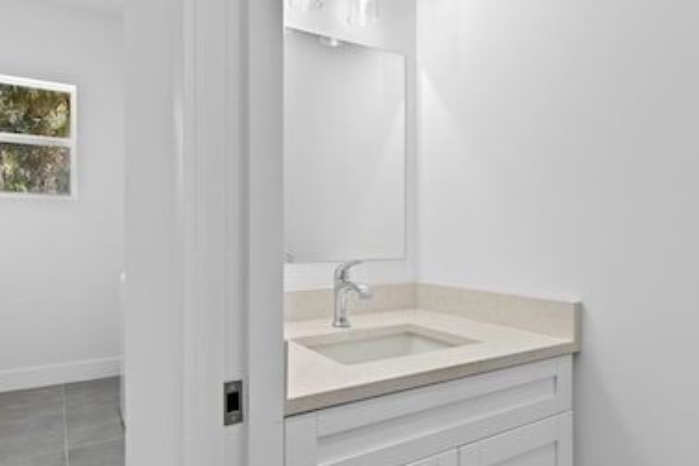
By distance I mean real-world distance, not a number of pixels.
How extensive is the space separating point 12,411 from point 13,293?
2.81 feet

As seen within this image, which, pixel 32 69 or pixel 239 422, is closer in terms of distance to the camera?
pixel 239 422

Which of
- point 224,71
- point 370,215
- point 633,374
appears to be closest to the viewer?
point 224,71

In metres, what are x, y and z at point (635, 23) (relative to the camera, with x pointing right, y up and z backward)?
(0.72, 0.53, -1.31)

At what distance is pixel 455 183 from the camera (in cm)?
179

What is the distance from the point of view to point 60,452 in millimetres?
2417

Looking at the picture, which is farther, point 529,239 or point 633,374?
point 529,239

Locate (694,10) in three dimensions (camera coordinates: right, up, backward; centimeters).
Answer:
(79, 51, -120)

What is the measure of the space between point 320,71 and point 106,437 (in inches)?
88.9

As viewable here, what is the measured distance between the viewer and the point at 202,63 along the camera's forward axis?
75 centimetres

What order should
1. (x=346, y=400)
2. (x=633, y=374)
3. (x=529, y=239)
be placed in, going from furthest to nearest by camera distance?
(x=529, y=239) → (x=633, y=374) → (x=346, y=400)

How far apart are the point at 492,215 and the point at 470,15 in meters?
0.69

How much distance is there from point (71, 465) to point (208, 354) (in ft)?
6.90

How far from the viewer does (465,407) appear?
1.16 m

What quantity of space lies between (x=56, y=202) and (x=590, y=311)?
3538mm

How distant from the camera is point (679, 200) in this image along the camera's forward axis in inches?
48.2

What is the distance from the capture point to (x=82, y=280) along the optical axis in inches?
143

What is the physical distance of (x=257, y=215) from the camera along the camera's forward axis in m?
0.79

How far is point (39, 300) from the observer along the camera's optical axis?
3467mm

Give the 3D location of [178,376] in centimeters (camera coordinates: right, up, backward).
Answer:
(-29, -24, -81)

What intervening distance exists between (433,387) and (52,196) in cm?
340

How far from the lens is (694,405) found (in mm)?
1197

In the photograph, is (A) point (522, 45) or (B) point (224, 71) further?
(A) point (522, 45)
